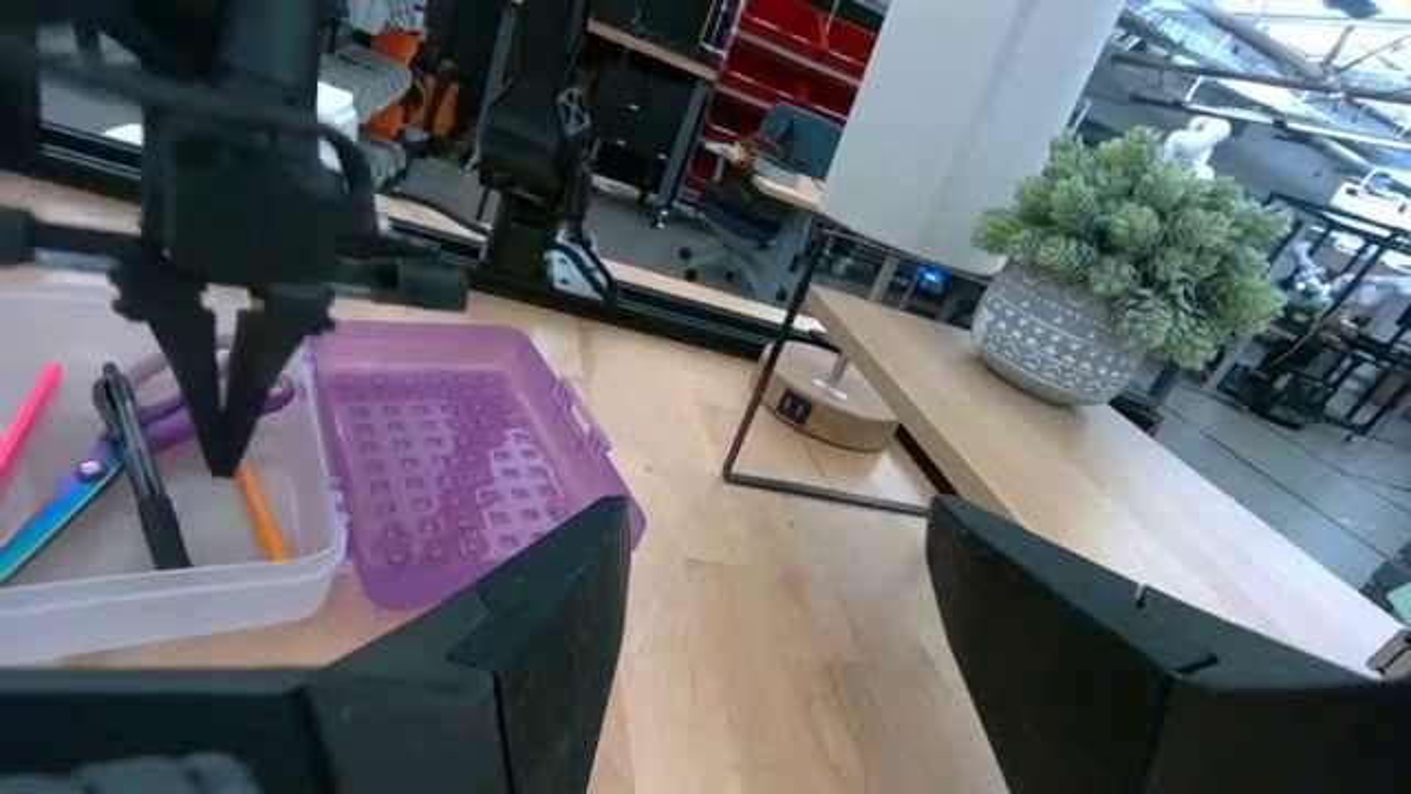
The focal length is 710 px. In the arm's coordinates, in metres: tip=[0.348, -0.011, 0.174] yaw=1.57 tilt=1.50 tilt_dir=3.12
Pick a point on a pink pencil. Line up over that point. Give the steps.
Pink pencil: pixel (27, 417)
Where the gripper would land: below the picture
Gap right in the picture ≈ -0.261 m
Gap up in the picture ≈ 0.178 m
Picture right, in the arm's axes = (cos(yaw), sin(yaw)) = (cos(1.57), sin(1.57)) = (0.001, 1.000)
Picture up, in the arm's axes = (-sin(yaw), cos(yaw)) = (-1.000, 0.001)
Move = gap right * picture right + gap up * picture up = -0.261 * (0.001, 1.000) + 0.178 * (-1.000, 0.001) = (-0.178, -0.261) m
Target = tip + move = (0.348, -0.011) + (-0.178, -0.261) = (0.170, -0.272) m
Length of the move = sqrt((-0.178)^2 + (-0.261)^2) = 0.316 m
Lined up before the move (within 0.02 m)? 0.316 >= 0.02, so no
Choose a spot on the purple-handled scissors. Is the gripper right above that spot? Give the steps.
Purple-handled scissors: pixel (164, 417)
Where the gripper would land: below the picture
Gap right in the picture ≈ -0.216 m
Gap up in the picture ≈ 0.195 m
Picture right, in the arm's axes = (cos(yaw), sin(yaw)) = (cos(1.57), sin(1.57)) = (0.001, 1.000)
Picture up, in the arm's axes = (-sin(yaw), cos(yaw)) = (-1.000, 0.001)
Move = gap right * picture right + gap up * picture up = -0.216 * (0.001, 1.000) + 0.195 * (-1.000, 0.001) = (-0.195, -0.216) m
Target = tip + move = (0.348, -0.011) + (-0.195, -0.216) = (0.153, -0.227) m
Length of the move = sqrt((-0.195)^2 + (-0.216)^2) = 0.291 m
Lined up (within 0.02 m)? 0.291 >= 0.02, so no
